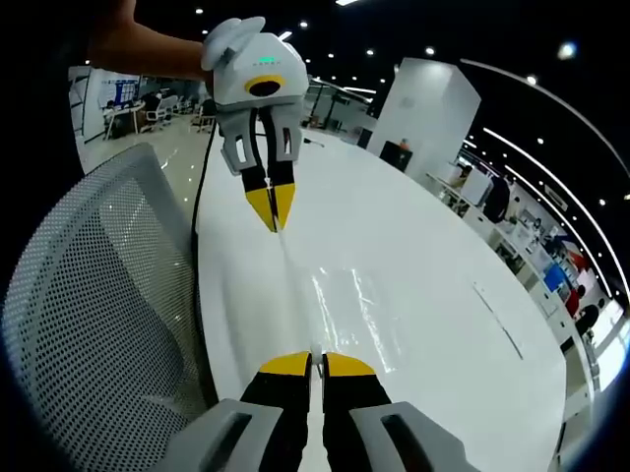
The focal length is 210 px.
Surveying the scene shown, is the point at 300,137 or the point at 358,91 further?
the point at 358,91

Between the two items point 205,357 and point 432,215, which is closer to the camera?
point 205,357

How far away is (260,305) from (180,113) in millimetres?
5408

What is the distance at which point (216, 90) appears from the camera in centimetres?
11.1

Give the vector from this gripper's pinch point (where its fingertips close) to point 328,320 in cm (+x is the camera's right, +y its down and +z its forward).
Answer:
(0.4, 3.2, 11.9)

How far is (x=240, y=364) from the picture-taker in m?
0.171

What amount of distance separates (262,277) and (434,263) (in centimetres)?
41.1

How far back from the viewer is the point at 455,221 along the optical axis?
2.882ft

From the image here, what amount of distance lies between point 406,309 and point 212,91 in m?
0.367

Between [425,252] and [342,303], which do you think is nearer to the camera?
[342,303]

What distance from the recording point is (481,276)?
1.672 feet

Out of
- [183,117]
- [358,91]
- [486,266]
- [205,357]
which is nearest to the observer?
[205,357]

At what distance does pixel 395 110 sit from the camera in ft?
6.385

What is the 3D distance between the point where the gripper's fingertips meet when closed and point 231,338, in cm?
12.1

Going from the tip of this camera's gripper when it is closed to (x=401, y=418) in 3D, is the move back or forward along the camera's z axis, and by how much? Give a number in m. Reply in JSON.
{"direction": "back", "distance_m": 0.082}

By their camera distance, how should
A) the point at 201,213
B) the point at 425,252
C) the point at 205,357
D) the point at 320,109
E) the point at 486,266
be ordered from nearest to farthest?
the point at 205,357 → the point at 201,213 → the point at 425,252 → the point at 486,266 → the point at 320,109

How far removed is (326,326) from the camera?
238 millimetres

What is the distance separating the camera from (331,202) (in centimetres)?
50.8

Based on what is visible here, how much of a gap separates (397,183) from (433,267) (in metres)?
0.683

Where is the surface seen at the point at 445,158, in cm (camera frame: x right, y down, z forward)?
(161.0, -113.4, 204.7)

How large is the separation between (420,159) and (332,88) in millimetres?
3758

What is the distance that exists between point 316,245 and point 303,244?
0.023 m

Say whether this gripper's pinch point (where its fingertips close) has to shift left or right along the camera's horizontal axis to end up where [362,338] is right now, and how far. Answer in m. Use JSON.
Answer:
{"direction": "right", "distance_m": 0.047}

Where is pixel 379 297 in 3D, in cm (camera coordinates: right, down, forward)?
(9.8, 7.4, 30.5)

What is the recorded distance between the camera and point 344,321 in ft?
0.828

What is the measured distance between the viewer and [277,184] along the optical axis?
0.191 meters

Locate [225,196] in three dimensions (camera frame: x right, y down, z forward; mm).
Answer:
(-182, -109, 385)
